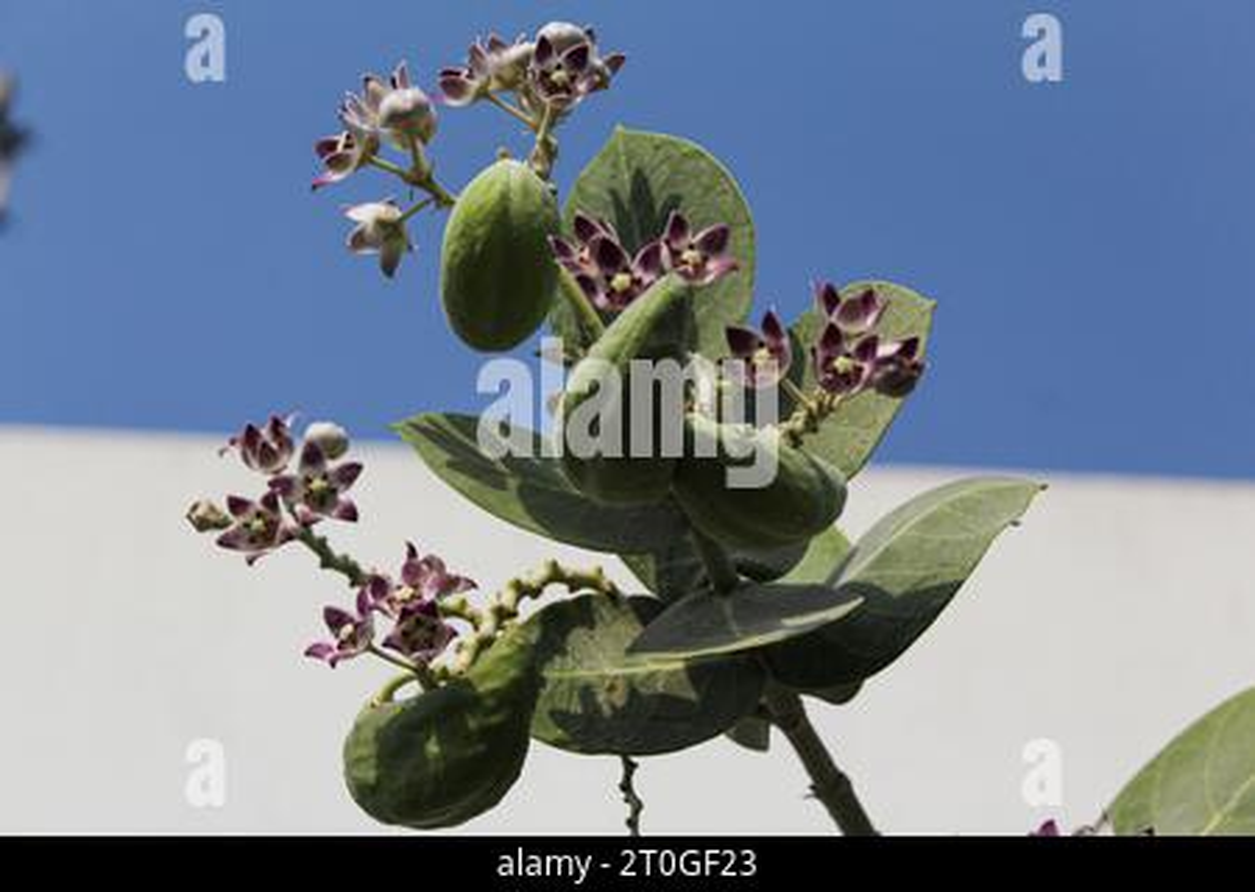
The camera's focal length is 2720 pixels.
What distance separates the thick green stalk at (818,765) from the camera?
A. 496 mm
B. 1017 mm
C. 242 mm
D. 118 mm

B

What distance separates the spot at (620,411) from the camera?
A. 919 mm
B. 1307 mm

A

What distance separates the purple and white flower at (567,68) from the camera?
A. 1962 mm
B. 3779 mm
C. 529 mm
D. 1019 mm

D

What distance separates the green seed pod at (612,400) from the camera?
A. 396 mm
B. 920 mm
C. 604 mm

B

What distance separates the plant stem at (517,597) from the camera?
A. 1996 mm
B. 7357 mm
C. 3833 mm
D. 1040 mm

D

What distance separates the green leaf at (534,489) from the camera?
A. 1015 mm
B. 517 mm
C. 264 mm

A

